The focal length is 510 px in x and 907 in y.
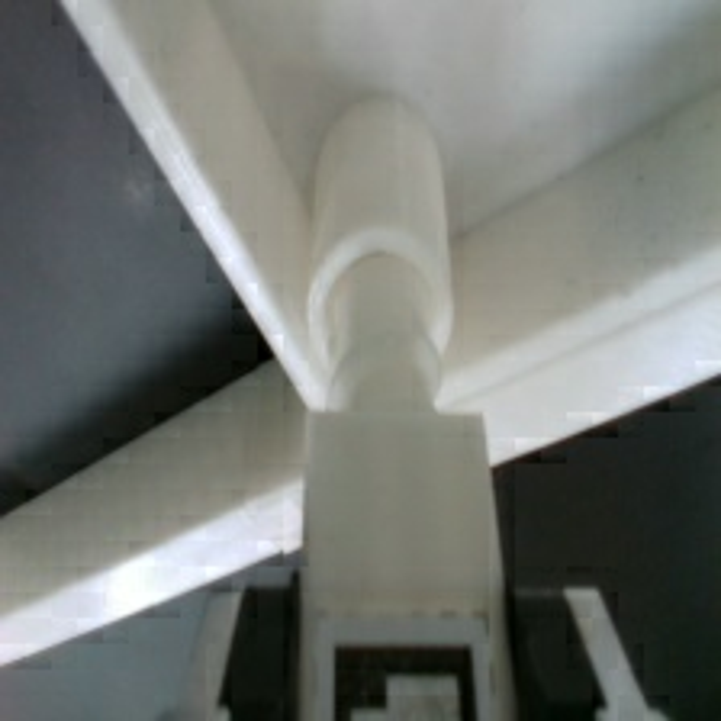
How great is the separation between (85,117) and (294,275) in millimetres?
59

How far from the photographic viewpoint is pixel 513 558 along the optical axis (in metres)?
0.24

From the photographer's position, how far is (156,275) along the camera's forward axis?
154mm

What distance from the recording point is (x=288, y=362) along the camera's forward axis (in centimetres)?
12.1

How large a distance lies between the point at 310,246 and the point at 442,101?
39mm

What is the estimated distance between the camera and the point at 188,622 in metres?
0.28

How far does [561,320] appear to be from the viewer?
117 millimetres

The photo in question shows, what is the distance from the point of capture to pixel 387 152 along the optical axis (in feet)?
0.37

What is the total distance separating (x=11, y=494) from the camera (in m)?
0.21

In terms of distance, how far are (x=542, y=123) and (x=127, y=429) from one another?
0.16 meters

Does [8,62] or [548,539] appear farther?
[548,539]

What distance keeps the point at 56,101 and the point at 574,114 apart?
0.13 meters

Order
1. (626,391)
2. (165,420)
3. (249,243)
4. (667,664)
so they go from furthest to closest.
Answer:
(667,664), (165,420), (626,391), (249,243)

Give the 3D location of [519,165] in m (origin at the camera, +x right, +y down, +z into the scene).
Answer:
(0.039, -0.027, 0.129)

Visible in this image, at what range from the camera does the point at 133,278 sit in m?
0.15

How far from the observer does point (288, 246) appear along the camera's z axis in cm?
12.1

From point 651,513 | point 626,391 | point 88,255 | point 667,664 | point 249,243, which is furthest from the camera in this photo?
point 667,664

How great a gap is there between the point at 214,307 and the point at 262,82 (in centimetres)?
5.6

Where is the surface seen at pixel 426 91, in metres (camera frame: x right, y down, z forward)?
(0.014, -0.035, 0.120)

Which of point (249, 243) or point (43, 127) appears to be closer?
point (249, 243)

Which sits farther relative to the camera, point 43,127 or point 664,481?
point 664,481

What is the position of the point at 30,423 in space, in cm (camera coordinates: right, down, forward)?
(-12.6, 1.4, 19.1)

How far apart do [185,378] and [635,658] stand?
26.6cm
